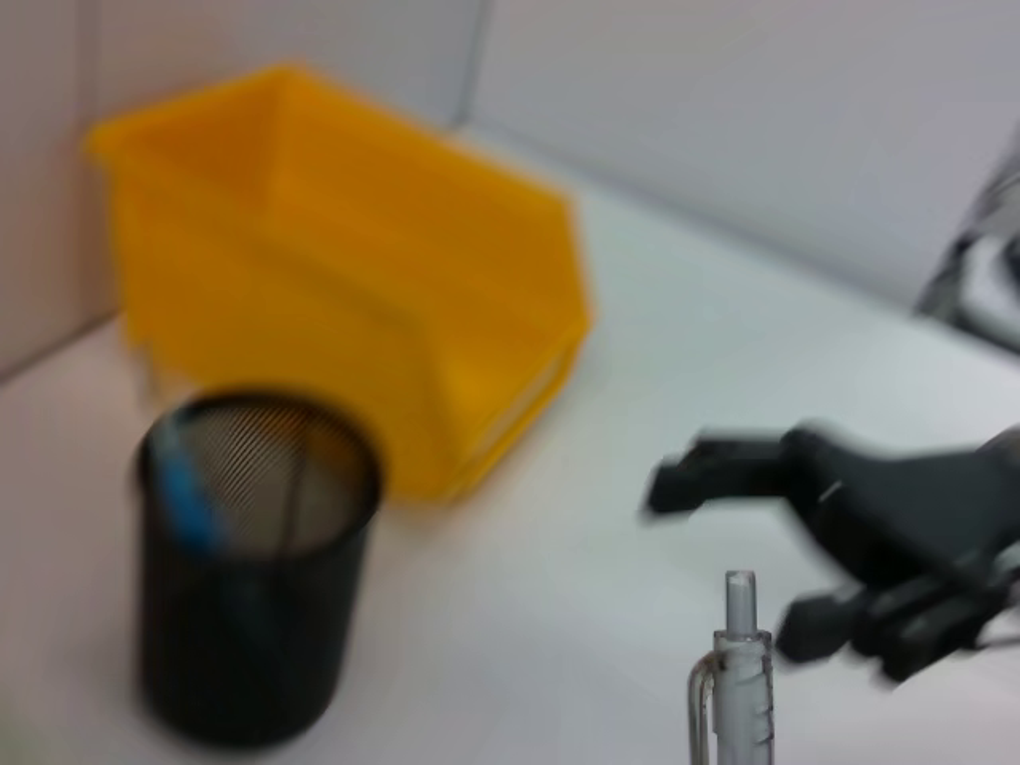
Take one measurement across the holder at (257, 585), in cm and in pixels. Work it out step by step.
Real size: about 7.1 cm
Opposite edges: (140, 573), (361, 568)
Apparent size = sqrt((361 - 140)^2 + (573 - 568)^2) = 221 px
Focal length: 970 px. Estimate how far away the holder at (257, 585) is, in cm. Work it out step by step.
Depth = focal length * real size / apparent size = 970 * 7.1 / 221 = 31.2 cm
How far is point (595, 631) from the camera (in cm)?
44.5
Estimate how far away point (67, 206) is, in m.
0.475
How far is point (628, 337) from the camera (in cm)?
65.6
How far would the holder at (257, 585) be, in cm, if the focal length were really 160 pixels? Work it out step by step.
Depth = focal length * real size / apparent size = 160 * 7.1 / 221 = 5.1 cm
